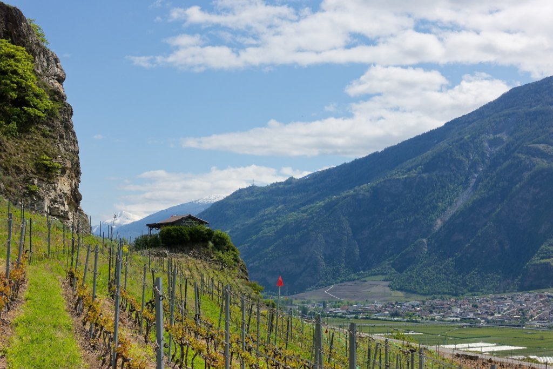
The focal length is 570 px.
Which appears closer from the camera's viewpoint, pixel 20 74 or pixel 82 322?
pixel 82 322

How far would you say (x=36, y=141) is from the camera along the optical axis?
3847 cm

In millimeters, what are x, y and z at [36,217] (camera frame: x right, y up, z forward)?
(-13347, -1832, 31875)

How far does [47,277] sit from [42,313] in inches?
172

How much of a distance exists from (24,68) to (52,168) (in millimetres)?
7201

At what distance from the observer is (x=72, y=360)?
1312 centimetres

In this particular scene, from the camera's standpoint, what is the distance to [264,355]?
53.5ft

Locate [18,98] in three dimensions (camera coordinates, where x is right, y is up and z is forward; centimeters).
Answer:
(-1747, 582, 3884)

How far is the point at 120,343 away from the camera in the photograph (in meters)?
13.3

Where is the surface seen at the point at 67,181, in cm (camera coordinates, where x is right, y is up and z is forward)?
(-1437, 22, 3938)

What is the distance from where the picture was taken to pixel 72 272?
20391 millimetres

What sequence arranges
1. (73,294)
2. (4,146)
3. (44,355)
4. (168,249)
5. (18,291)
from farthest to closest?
(168,249)
(4,146)
(73,294)
(18,291)
(44,355)

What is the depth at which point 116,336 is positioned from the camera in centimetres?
1431

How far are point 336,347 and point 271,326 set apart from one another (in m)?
13.8

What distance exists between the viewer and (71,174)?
133 ft

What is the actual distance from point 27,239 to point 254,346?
11.8m

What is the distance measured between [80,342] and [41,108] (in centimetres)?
2916

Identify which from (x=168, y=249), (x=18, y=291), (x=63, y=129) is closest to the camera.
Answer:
(x=18, y=291)

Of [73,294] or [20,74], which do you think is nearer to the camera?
[73,294]

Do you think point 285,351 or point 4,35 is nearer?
point 285,351

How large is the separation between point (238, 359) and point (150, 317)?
11.8 ft

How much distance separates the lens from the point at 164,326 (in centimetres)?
1719

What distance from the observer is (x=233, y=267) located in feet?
180
